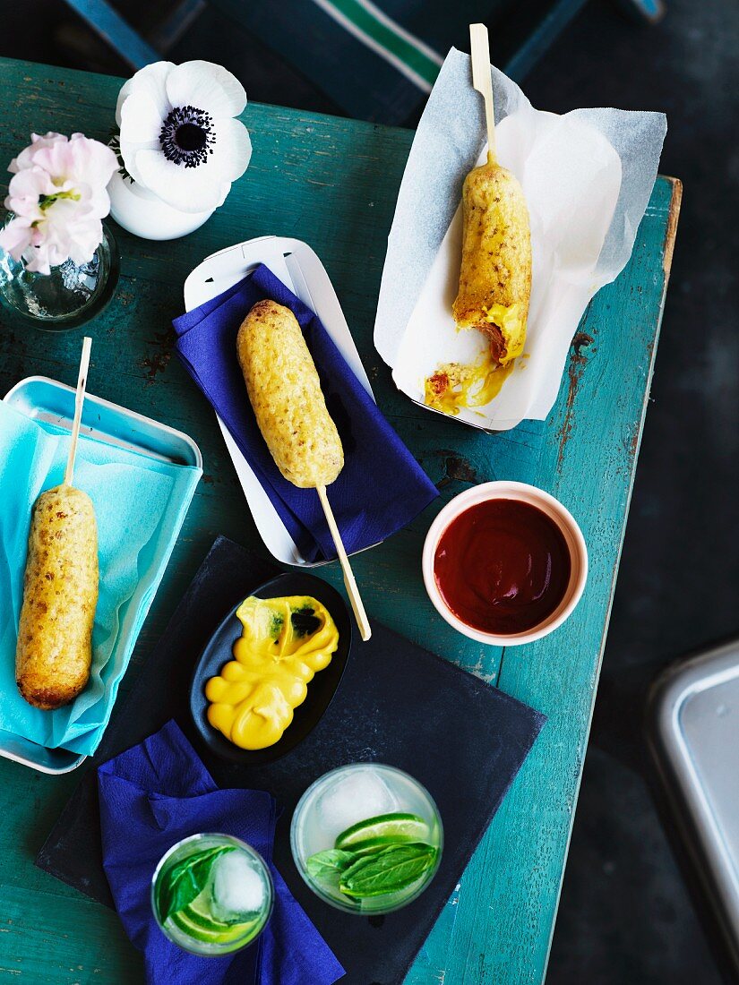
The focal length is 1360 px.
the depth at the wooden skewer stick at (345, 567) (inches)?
It's about 29.8 inches away.
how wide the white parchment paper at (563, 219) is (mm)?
132 millimetres wide.
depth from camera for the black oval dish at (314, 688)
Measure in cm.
About 76.2 centimetres.
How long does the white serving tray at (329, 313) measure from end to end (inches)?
I'd guess 7.3 inches.
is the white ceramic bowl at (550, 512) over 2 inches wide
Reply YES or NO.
YES
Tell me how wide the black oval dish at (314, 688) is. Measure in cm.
Probably around 7.6 centimetres.
